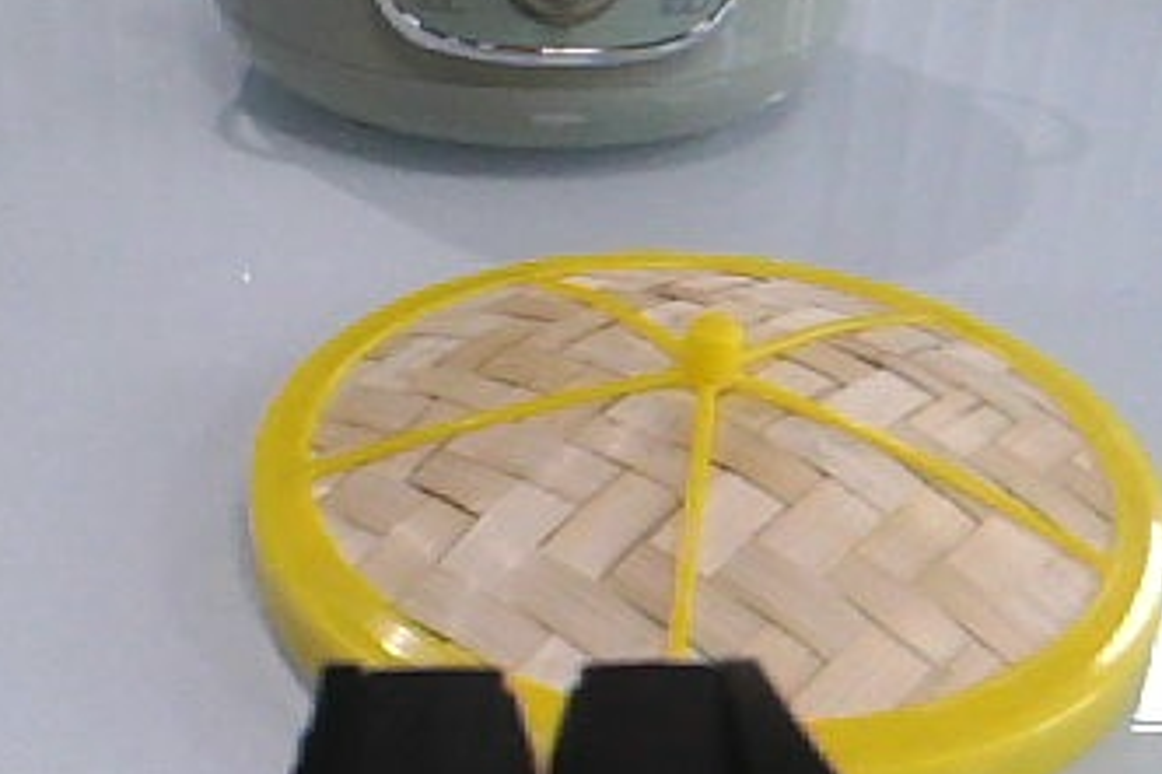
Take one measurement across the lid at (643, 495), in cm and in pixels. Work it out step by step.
Actual size: about 21.2 cm
Opposite edges: (275, 405), (1155, 621)
Apparent size = sqrt((1155 - 275)^2 + (621 - 405)^2) = 906 px
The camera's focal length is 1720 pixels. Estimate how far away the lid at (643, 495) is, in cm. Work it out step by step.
Depth = focal length * actual size / apparent size = 1720 * 21.2 / 906 = 40.2 cm
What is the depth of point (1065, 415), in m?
0.44
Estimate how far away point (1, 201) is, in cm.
57.7
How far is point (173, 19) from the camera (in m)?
0.74
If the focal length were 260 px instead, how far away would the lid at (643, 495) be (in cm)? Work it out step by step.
Depth = focal length * actual size / apparent size = 260 * 21.2 / 906 = 6.1 cm
